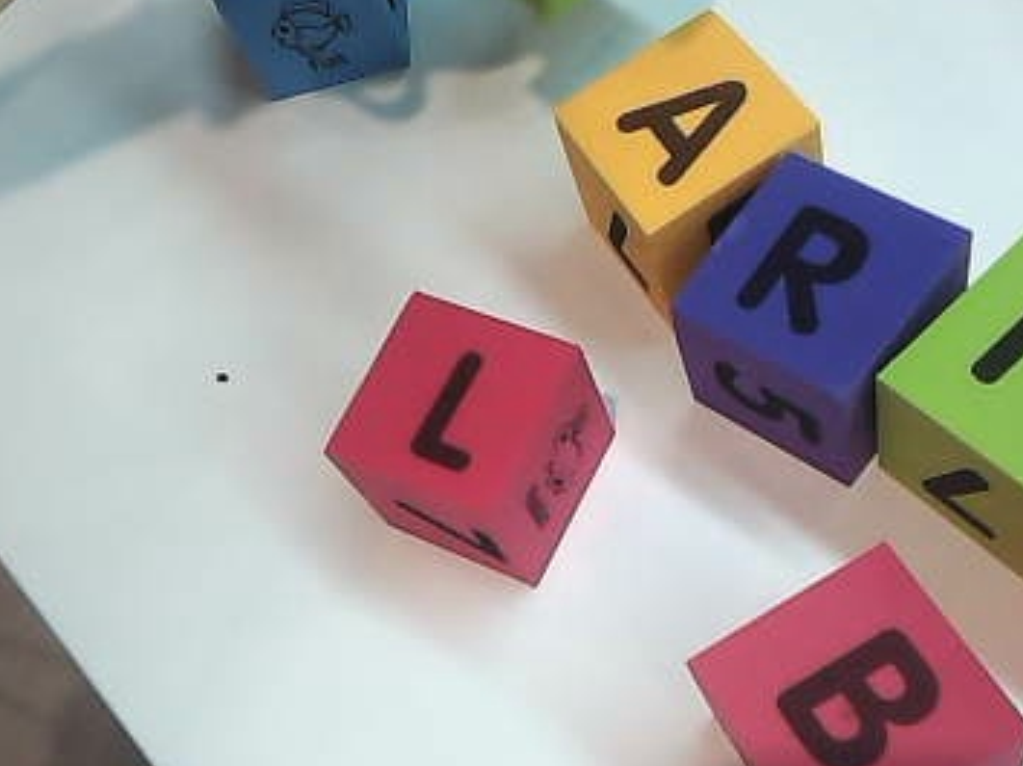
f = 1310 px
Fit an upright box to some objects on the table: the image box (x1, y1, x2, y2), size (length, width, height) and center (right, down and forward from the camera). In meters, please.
blue letter block: [673, 156, 971, 483]; [0.055, 0.053, 0.051]; [0.078, -0.011, 0.341] m
red letter block: [327, 292, 613, 584]; [0.055, 0.053, 0.051]; [-0.008, 0.020, 0.351] m

